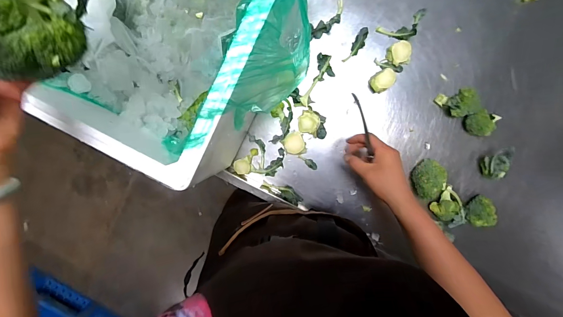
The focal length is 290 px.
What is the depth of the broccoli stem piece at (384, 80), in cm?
62.6
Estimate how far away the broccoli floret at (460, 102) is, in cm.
61.5
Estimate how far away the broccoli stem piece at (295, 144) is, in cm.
66.3
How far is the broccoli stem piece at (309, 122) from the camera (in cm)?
65.4
